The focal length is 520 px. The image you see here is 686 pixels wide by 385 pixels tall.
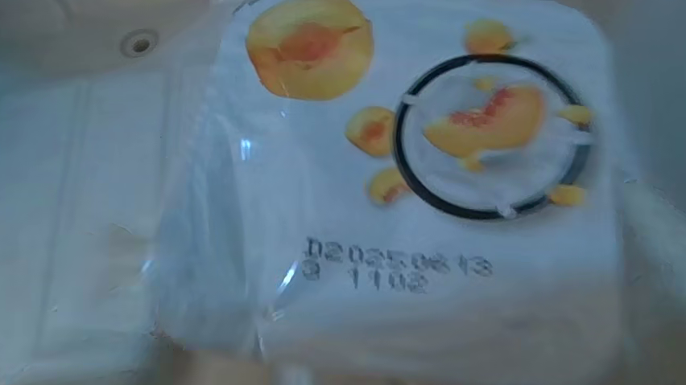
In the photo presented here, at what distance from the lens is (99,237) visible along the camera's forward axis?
0.161 meters

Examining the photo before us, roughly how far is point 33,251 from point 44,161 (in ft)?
0.103

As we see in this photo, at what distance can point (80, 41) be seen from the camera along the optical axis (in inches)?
7.57

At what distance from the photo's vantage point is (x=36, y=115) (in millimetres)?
183

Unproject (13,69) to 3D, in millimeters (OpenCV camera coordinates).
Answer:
(-115, -43, 190)

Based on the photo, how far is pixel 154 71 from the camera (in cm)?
18.4

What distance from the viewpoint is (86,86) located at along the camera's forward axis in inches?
7.31

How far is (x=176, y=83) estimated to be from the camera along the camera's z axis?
183 millimetres

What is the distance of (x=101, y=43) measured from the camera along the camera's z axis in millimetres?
192

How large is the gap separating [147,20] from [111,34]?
0.013 m

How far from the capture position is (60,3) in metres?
0.187

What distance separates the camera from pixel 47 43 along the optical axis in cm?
19.2

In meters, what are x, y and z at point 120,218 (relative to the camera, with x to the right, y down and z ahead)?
(-0.067, 0.008, 0.162)

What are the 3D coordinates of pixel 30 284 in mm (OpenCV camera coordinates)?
(-90, 27, 154)
